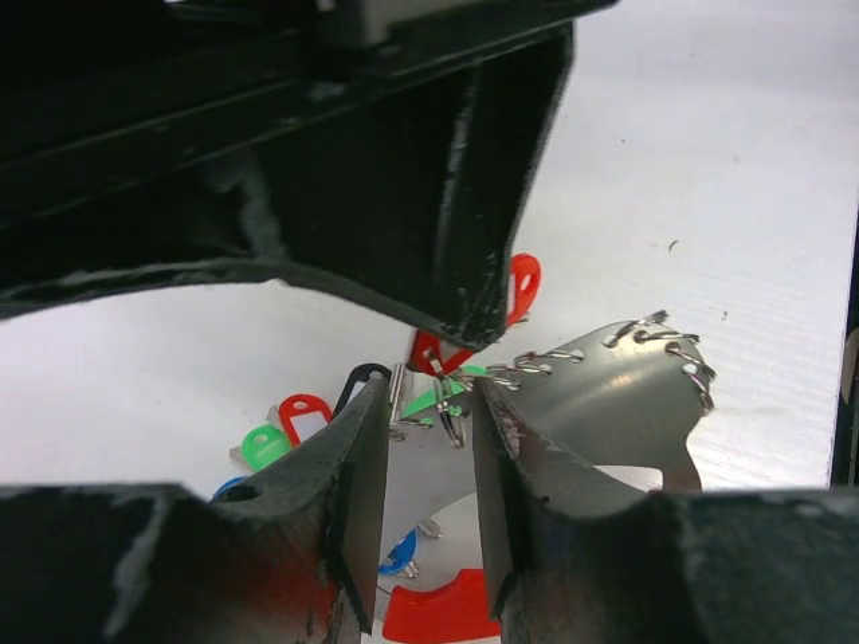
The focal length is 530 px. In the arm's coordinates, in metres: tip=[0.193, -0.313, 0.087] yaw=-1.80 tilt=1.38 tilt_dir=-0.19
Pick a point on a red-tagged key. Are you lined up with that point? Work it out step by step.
Red-tagged key: pixel (431, 348)
Spot straight below the gripper: (429, 388)
Offset right in the image ~ 0.006 m
Offset up in the image ~ 0.002 m
Image right, in the arm's axes = (cos(yaw), sin(yaw)) = (cos(-1.80), sin(-1.80)) = (-0.227, -0.974)
Image up, in the arm's axes = (-sin(yaw), cos(yaw)) = (0.974, -0.227)
Move = offset right * image right + offset up * image up = 0.006 * (-0.227, -0.974) + 0.002 * (0.974, -0.227) = (0.001, -0.006) m
Target = tip + move = (0.193, -0.313) + (0.001, -0.006) = (0.194, -0.319) m
Length of the move = sqrt(0.001**2 + (-0.006)**2) = 0.006 m
Lined up (within 0.02 m)? 0.006 < 0.02, so yes
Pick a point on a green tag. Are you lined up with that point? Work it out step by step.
Green tag: pixel (266, 443)
Spot straight below the gripper: (429, 388)
Offset right in the image ~ -0.087 m
Offset up in the image ~ 0.008 m, ignoring height (the point only appears below the landing spot because of the viewpoint)
Image right, in the arm's axes = (cos(yaw), sin(yaw)) = (cos(-1.80), sin(-1.80)) = (-0.227, -0.974)
Image up, in the arm's axes = (-sin(yaw), cos(yaw)) = (0.974, -0.227)
Move = offset right * image right + offset up * image up = -0.087 * (-0.227, -0.974) + 0.008 * (0.974, -0.227) = (0.028, 0.083) m
Target = tip + move = (0.193, -0.313) + (0.028, 0.083) = (0.221, -0.230) m
Length of the move = sqrt(0.028**2 + 0.083**2) = 0.088 m
Lined up (within 0.02 m)? 0.088 >= 0.02, so no
